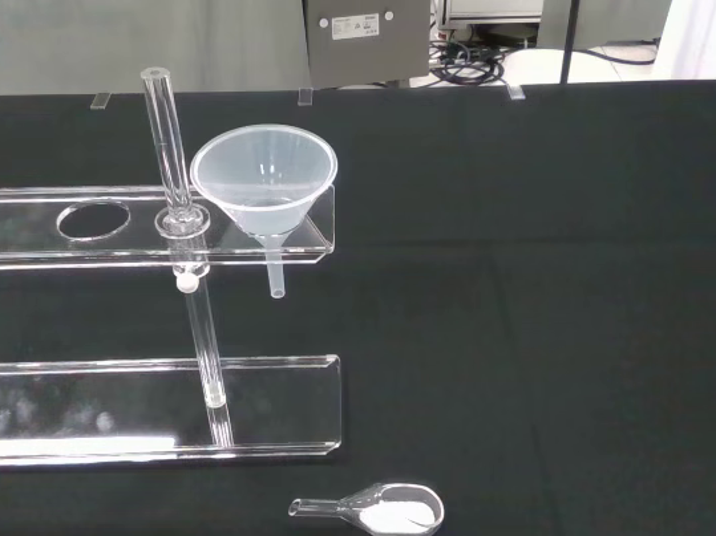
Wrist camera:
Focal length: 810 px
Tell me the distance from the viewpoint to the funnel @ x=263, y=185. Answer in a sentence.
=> The distance from the camera to the funnel @ x=263, y=185 is 53.2 centimeters.
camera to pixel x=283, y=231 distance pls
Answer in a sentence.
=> The camera is separated from pixel x=283, y=231 by 50.9 centimeters.
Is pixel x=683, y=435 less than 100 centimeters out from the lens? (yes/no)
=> Yes.
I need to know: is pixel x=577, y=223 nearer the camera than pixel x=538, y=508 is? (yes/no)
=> No.
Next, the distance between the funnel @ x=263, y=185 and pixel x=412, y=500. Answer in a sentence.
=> Between the funnel @ x=263, y=185 and pixel x=412, y=500, the distance is 24.5 centimeters.
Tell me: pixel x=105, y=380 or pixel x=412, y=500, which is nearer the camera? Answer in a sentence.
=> Comparing how far pixel x=105, y=380 and pixel x=412, y=500 are from the camera, the nearer is pixel x=412, y=500.
